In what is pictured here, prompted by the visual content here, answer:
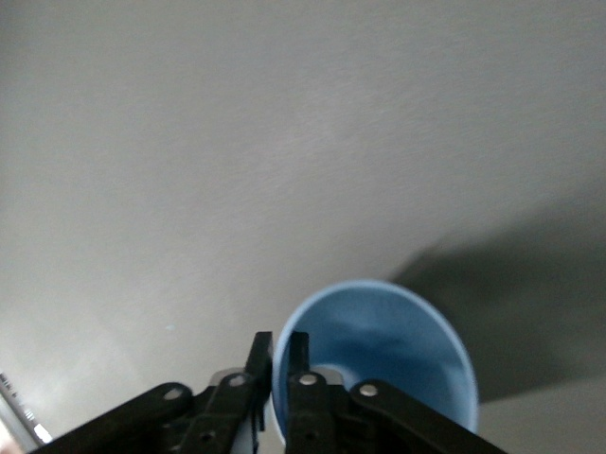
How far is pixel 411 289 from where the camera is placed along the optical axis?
0.621 ft

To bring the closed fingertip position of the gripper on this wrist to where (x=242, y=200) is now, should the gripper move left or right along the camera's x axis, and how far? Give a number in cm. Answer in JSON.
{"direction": "left", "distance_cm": 3.0}

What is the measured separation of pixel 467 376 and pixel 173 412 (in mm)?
116

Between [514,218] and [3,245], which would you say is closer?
[514,218]

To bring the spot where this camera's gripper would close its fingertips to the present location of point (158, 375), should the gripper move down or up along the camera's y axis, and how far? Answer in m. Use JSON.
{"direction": "down", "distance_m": 0.097}

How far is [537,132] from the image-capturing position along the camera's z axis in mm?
135

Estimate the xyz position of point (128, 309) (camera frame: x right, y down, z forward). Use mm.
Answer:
(-187, 83, 383)

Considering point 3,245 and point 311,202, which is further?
point 3,245

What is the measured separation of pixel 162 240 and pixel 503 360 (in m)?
0.252

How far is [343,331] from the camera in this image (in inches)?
7.22

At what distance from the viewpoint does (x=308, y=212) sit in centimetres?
20.8

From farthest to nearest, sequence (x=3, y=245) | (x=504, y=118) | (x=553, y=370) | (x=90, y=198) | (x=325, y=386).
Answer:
1. (x=3, y=245)
2. (x=90, y=198)
3. (x=553, y=370)
4. (x=504, y=118)
5. (x=325, y=386)

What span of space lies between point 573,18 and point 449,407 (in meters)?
0.151

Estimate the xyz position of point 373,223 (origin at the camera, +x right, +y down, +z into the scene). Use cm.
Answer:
(3.4, -0.4, 18.7)

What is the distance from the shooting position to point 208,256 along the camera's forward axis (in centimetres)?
27.4

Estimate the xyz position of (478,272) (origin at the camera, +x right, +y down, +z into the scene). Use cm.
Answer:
(7.9, 1.9, 16.6)

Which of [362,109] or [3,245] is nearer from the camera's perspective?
[362,109]

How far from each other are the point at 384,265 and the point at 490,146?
0.253 feet

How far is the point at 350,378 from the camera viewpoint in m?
0.194

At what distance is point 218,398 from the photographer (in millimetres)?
110

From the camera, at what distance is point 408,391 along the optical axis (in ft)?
0.570

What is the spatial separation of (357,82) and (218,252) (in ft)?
0.511

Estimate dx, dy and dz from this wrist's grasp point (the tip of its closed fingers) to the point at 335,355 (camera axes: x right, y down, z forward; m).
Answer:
(0.026, 0.003, 0.028)

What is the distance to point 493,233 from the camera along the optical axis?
0.157 m

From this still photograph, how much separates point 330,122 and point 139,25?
0.145m

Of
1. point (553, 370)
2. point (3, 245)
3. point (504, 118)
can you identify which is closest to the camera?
point (504, 118)

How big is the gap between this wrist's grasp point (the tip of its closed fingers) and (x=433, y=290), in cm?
8.2
